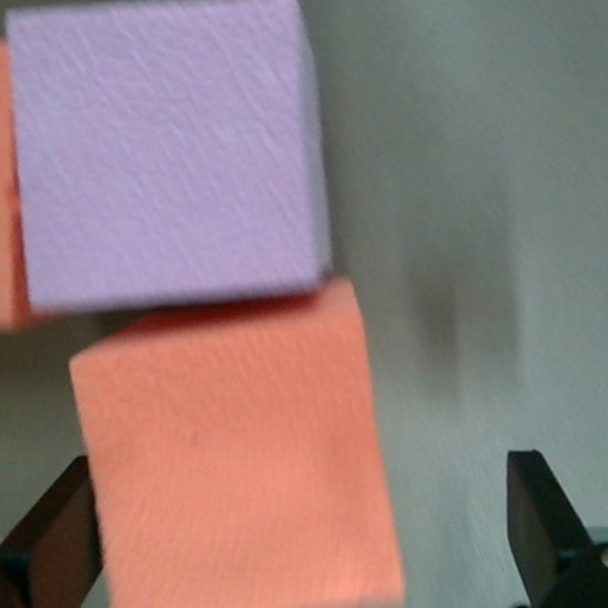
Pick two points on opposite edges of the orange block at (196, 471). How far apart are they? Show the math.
Physical size ≈ 5.5 cm
Edge pixels: (95, 489), (377, 441)
Apparent size = √((377 - 95)² + (489 - 441)²) = 286 px
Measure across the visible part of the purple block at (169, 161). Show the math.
Physical size ≈ 6.1 cm
Edge pixels: (157, 0), (181, 302)
Apparent size = √((181 - 157)² + (302 - 0)²) = 303 px
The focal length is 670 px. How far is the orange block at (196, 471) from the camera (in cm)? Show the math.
Distance from the camera = focal length · physical size / apparent size = 670 · 5.5 / 286 = 12.9 cm
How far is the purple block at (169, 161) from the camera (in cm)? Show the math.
Distance from the camera = focal length · physical size / apparent size = 670 · 6.1 / 303 = 13.5 cm
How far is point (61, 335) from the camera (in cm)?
19.7
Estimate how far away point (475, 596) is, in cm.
19.5
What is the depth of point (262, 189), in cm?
13.4
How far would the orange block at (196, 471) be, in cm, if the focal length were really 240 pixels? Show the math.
Distance from the camera = focal length · physical size / apparent size = 240 · 5.5 / 286 = 4.6 cm
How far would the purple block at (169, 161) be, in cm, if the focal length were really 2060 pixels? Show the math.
Distance from the camera = focal length · physical size / apparent size = 2060 · 6.1 / 303 = 41.5 cm
